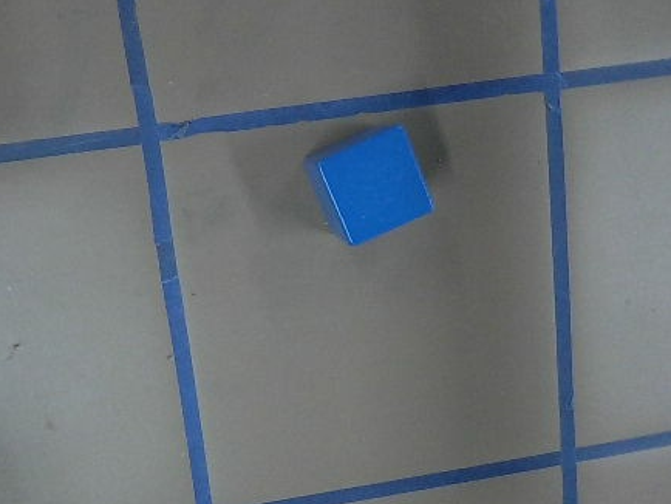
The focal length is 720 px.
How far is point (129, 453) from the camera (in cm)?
43.8
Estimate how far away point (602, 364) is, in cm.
46.1
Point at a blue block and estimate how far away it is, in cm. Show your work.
Pixel: (367, 177)
Opposite edges: (351, 140), (389, 230)
Span in the image = √((389 − 351)² + (230 − 140)²) = 98 px
Actual span ≈ 5.1 cm
Distance = focal length × actual span ÷ span in the image = 720 × 5.1 ÷ 98 = 37.5 cm
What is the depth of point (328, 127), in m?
0.415
